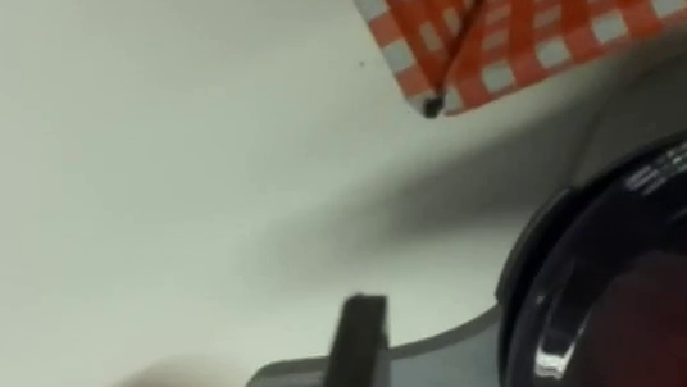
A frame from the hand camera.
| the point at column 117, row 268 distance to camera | 0.333 meters |
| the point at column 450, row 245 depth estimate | 0.288 meters |
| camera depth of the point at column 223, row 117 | 0.298 meters |
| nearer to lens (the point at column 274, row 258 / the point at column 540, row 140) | The point at column 540, row 140 |
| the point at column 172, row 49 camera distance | 0.296 meters |
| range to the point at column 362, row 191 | 0.291 meters |
